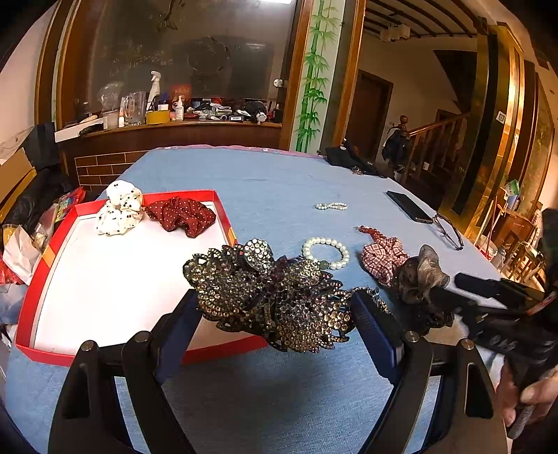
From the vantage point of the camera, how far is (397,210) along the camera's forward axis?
0.48 m

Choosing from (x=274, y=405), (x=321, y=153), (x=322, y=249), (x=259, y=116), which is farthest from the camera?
(x=321, y=153)

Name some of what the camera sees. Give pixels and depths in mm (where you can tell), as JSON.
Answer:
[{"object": "red white-lined cardboard tray", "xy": [41, 268]}, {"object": "large rhinestone-studded bronze hair clip", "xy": [269, 293], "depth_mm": 100}]

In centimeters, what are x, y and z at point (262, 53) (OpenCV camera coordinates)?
(-7.2, -85.2, 74.7)

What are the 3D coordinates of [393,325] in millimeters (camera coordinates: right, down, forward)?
(51, 40, 78)

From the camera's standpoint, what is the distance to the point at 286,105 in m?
0.81

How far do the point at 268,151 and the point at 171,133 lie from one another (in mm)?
428

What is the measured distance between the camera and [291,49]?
29.11 inches

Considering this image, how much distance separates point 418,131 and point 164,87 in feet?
10.10

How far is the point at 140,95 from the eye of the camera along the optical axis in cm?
63.7

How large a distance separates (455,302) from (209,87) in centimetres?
111.7

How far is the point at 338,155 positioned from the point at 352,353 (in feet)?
2.30

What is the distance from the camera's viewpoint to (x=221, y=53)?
71.4 cm

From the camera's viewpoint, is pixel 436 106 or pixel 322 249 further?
pixel 436 106

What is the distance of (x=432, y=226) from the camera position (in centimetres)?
44.7

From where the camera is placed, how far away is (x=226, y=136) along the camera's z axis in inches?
32.05

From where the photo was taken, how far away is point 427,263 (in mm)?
171
